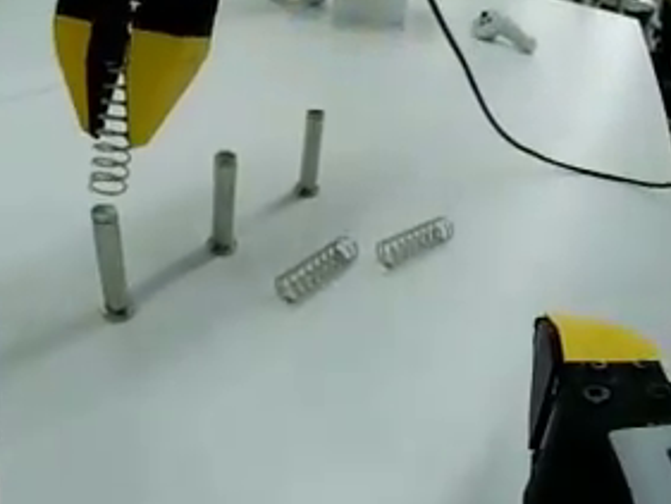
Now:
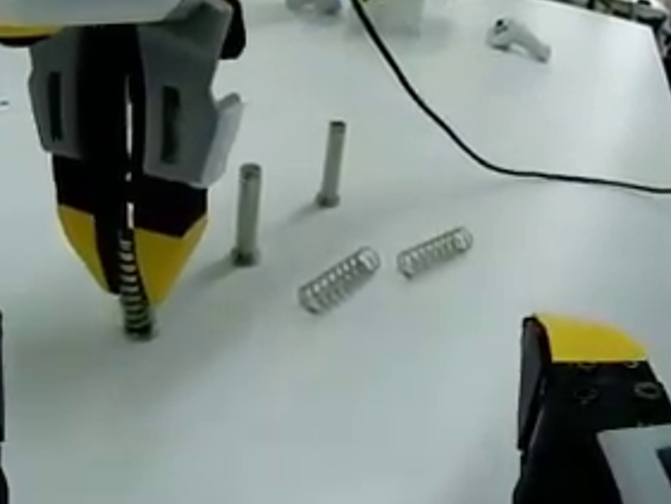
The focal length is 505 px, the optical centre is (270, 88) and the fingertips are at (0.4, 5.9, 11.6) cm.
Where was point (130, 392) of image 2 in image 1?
[110, 381]
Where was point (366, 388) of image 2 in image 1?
[344, 378]
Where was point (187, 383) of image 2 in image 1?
[169, 372]
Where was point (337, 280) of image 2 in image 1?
[315, 270]
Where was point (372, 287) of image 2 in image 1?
[350, 277]
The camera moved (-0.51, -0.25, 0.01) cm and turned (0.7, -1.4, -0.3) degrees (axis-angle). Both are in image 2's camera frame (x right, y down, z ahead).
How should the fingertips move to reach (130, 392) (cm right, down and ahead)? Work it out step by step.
Same point in image 1: (110, 381)
Lens distortion: too large to triangulate
Depth ~ 17.8 cm
Right of the camera ~ -5.9 cm
Down from the camera ~ 12.8 cm
From the fingertips = (right, down, depth) - fingertips = (-5.9, 12.8, 17.8) - (0.4, 5.9, 11.6) = (-6.3, 6.9, 6.2) cm
Between the fingers? no
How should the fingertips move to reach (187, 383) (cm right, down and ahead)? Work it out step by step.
Same point in image 1: (169, 372)
Lens distortion: too large to triangulate
Depth ~ 18.6 cm
Right of the camera ~ -3.5 cm
Down from the camera ~ 12.5 cm
From the fingertips = (right, down, depth) - fingertips = (-3.5, 12.5, 18.6) - (0.4, 5.9, 11.6) = (-3.9, 6.6, 7.0) cm
Between the fingers? no
